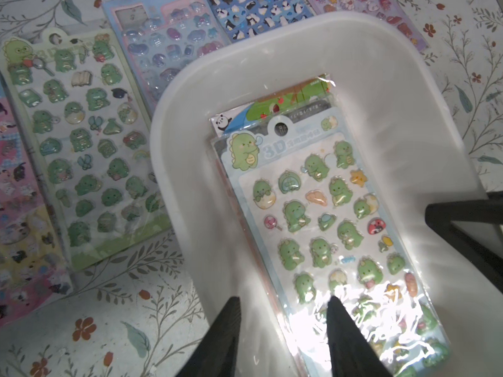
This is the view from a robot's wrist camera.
What distance along the pointing axis separates the jaws from the dinosaur sticker sheet at (x=310, y=202)? -> 6.9 cm.
Is the arm lined up on the dinosaur sticker sheet at (x=310, y=202), give or take 1 cm? -> No.
